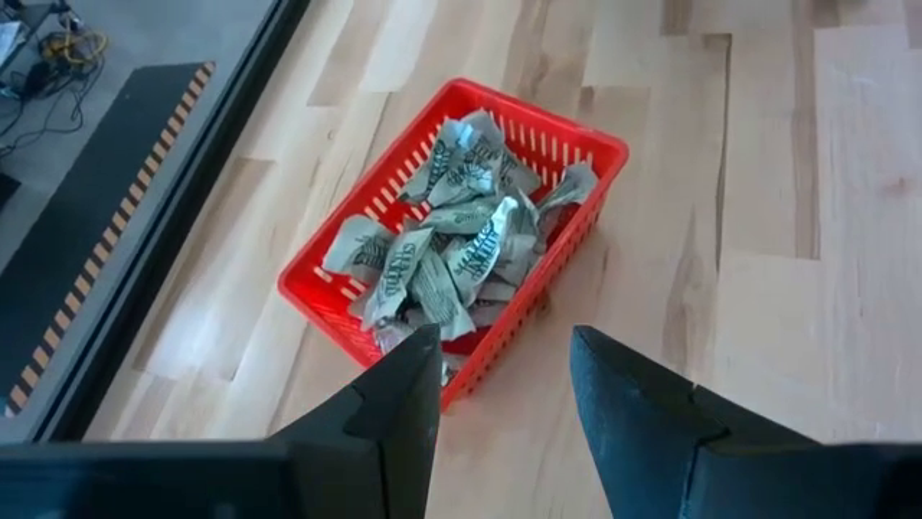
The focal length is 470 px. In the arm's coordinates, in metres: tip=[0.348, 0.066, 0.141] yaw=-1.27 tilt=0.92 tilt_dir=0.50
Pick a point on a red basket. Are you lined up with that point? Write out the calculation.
Red basket: pixel (552, 143)
Spot straight below the gripper: (558, 444)
Gap right in the picture ≈ 0.016 m
Gap up in the picture ≈ 0.137 m
Picture right, in the arm's axes = (cos(yaw), sin(yaw)) = (cos(-1.27), sin(-1.27)) = (0.296, -0.955)
Picture up, in the arm's axes = (-sin(yaw), cos(yaw)) = (0.955, 0.296)
Move = gap right × picture right + gap up × picture up = 0.016 × (0.296, -0.955) + 0.137 × (0.955, 0.296) = (0.136, 0.025) m
Target = tip + move = (0.348, 0.066) + (0.136, 0.025) = (0.484, 0.091) m
Distance to move = √(0.136² + 0.025²) = 0.138 m
Lined up (within 0.02 m)? 0.138 ≥ 0.02, so no
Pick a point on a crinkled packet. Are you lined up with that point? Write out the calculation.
Crinkled packet: pixel (356, 254)
Spot straight below the gripper: (558, 444)
Gap right in the picture ≈ -0.088 m
Gap up in the picture ≈ 0.087 m
Picture right, in the arm's axes = (cos(yaw), sin(yaw)) = (cos(-1.27), sin(-1.27)) = (0.296, -0.955)
Picture up, in the arm's axes = (-sin(yaw), cos(yaw)) = (0.955, 0.296)
Move = gap right × picture right + gap up × picture up = -0.088 × (0.296, -0.955) + 0.087 × (0.955, 0.296) = (0.057, 0.110) m
Target = tip + move = (0.348, 0.066) + (0.057, 0.110) = (0.405, 0.176) m
Distance to move = √(0.057² + 0.110²) = 0.124 m
Lined up (within 0.02 m)? 0.124 ≥ 0.02, so no
